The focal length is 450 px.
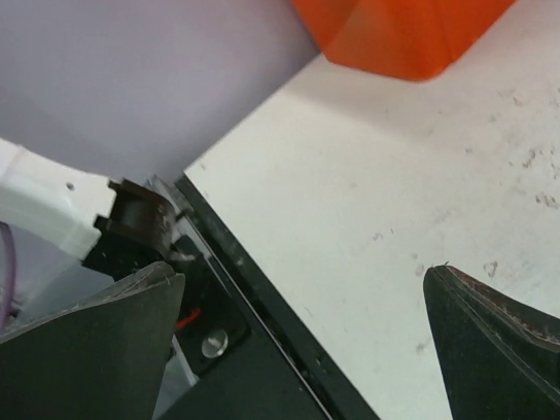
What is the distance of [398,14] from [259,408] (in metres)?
0.42

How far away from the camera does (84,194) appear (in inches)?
15.68

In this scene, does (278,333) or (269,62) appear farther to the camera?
(269,62)

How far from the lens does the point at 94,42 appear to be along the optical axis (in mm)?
610

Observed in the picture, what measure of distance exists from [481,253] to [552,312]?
2.92 inches

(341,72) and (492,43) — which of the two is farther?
(341,72)

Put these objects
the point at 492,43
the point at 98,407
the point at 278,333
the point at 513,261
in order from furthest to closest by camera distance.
1. the point at 492,43
2. the point at 278,333
3. the point at 513,261
4. the point at 98,407

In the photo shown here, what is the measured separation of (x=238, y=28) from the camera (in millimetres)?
690

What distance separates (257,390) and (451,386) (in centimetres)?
30.0

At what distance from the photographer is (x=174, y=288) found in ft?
0.48

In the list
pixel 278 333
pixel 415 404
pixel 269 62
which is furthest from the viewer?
pixel 269 62

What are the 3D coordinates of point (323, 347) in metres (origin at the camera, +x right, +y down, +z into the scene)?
(0.039, 0.120, 0.387)

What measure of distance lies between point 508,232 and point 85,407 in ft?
1.18

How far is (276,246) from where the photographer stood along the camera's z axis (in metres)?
0.50

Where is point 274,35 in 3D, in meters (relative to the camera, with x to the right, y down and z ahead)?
(-0.008, -0.279, 0.721)

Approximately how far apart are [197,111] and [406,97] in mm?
334

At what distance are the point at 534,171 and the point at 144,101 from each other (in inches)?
20.87

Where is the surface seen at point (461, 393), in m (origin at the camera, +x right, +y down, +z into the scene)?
(0.048, 0.048, 0.112)

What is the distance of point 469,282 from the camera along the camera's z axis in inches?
4.64

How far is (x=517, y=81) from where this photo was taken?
468mm

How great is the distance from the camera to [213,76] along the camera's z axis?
2.315 feet

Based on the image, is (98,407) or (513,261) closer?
(98,407)

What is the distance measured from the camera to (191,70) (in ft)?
2.25
